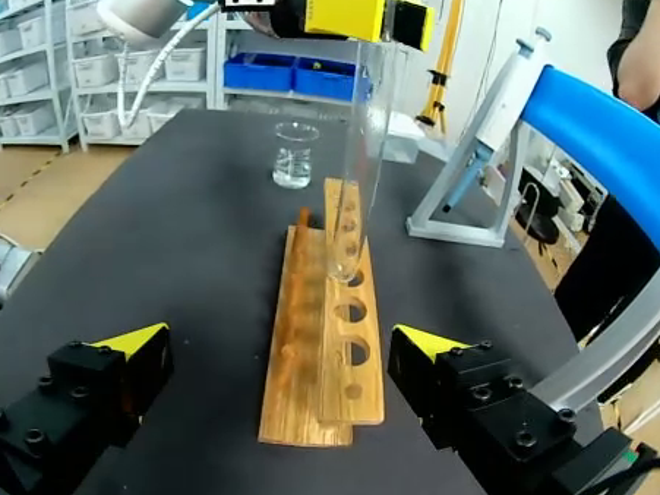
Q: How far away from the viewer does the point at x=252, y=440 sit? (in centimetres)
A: Roughly 19.3 cm.
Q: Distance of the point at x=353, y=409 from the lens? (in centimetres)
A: The point at x=353, y=409 sits about 14.7 cm away.
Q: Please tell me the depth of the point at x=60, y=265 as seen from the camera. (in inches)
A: Maybe 10.0 in.
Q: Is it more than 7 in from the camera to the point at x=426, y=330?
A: Yep
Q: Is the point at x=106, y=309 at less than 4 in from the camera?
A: Nope
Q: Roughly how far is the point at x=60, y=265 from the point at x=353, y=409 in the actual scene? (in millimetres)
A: Approximately 341 mm.
